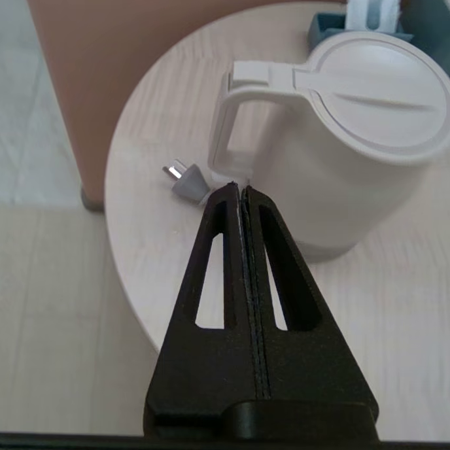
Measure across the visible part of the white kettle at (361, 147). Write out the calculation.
Physical span ≈ 14.6 cm
Endpoints: (276, 63), (410, 195)
Apparent span = √((410 − 276)² + (195 − 63)²) = 188 px
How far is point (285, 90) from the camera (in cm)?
29.9
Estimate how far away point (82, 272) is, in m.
1.178
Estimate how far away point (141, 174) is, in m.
0.462
